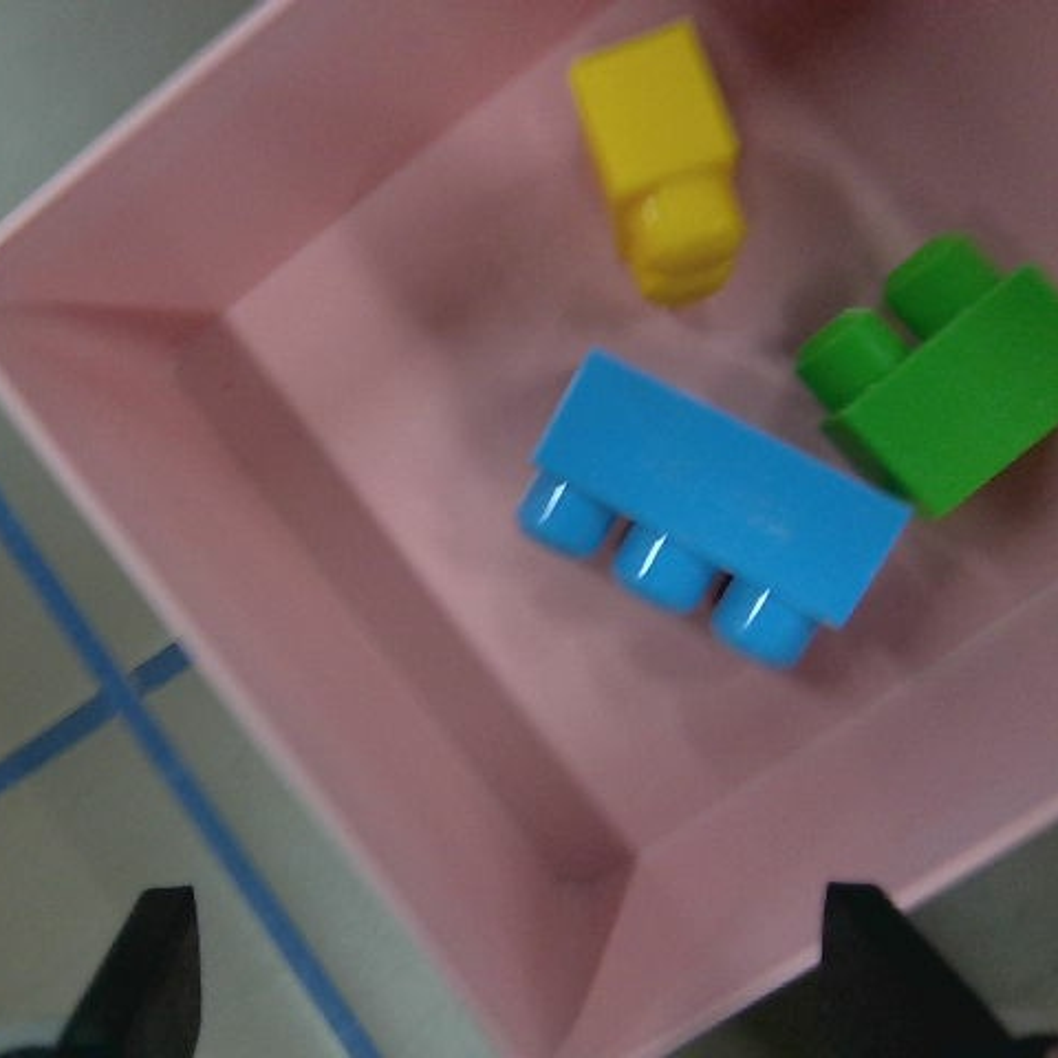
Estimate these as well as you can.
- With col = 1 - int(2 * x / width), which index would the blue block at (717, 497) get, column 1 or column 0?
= column 0
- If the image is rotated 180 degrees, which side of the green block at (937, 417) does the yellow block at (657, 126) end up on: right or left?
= right
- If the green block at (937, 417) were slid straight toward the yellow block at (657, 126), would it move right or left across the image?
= left
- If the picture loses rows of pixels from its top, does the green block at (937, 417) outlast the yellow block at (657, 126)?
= yes
